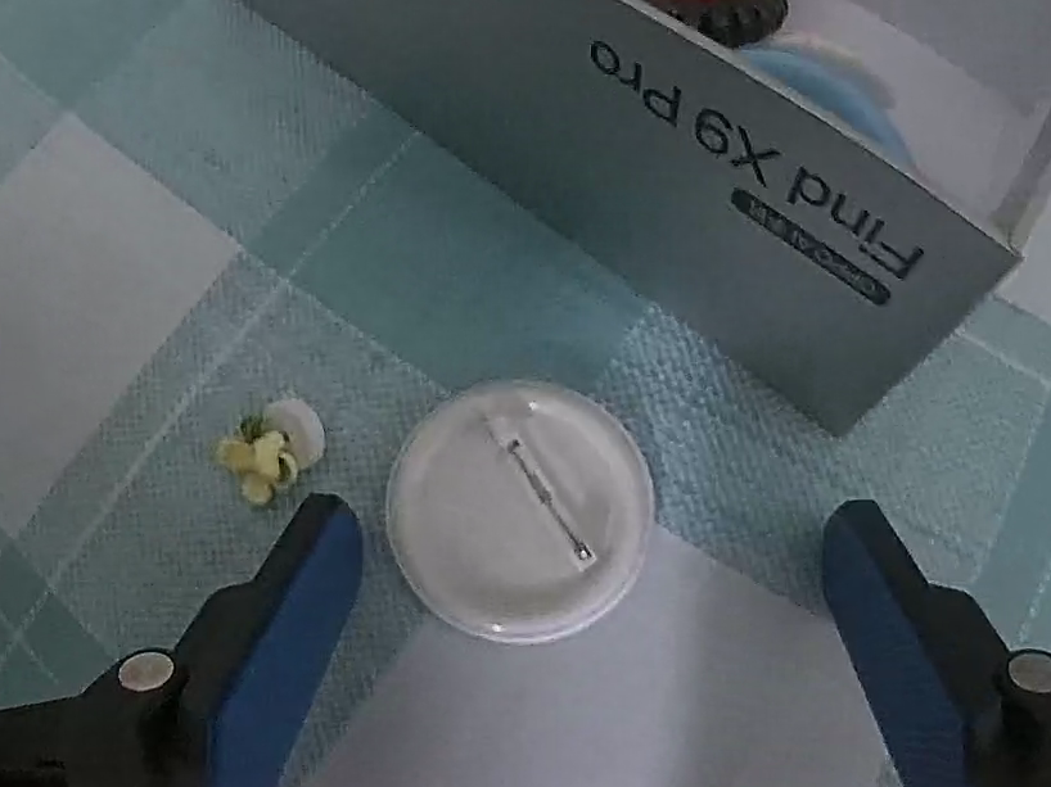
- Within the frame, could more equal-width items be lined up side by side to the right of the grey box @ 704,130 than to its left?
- no
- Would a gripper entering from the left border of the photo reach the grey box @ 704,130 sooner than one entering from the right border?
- no
